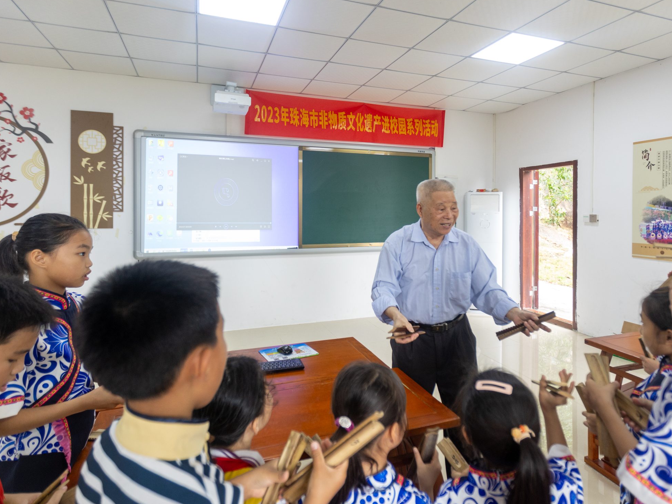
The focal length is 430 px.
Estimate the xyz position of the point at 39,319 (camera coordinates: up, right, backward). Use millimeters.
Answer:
(-169, -737, -1110)

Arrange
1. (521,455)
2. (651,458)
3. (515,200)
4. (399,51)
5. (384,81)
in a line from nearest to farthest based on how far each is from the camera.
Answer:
(651,458)
(521,455)
(399,51)
(384,81)
(515,200)

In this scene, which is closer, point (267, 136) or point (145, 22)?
point (145, 22)

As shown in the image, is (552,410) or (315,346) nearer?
(552,410)

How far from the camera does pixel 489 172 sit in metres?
6.40

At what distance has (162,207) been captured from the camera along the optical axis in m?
4.91

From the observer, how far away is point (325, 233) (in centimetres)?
556

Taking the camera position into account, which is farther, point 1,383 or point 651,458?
point 1,383

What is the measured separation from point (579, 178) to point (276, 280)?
152 inches

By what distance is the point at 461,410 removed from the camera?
1138mm

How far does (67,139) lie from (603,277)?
19.6ft

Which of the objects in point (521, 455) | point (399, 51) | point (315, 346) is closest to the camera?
point (521, 455)

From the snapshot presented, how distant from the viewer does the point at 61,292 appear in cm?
170

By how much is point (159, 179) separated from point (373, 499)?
4576mm

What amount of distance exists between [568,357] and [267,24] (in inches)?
161

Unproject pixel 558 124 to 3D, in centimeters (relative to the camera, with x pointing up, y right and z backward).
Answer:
(158, 277, -524)

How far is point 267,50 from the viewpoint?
4.01 meters

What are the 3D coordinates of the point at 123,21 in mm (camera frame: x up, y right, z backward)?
(1784, -1642, -3486)

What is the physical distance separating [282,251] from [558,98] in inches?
154

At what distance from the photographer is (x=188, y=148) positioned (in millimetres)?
4976

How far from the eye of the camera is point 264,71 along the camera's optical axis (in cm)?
454

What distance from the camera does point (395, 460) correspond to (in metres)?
1.59

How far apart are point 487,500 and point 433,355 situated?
121 centimetres
